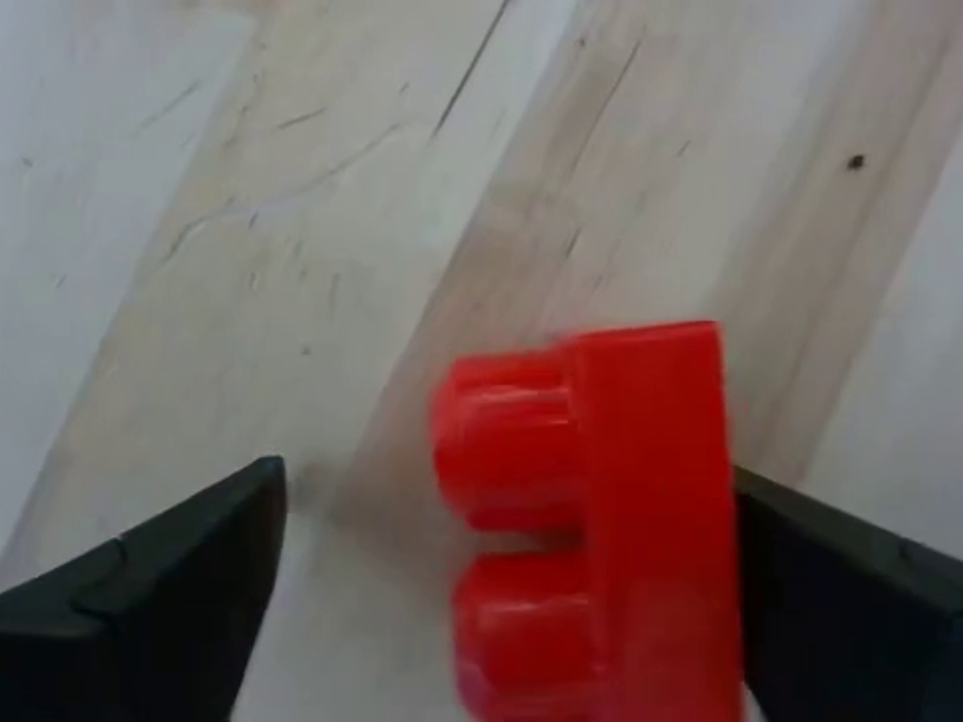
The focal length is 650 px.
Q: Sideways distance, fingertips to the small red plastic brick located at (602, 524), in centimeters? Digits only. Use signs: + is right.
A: 1.2
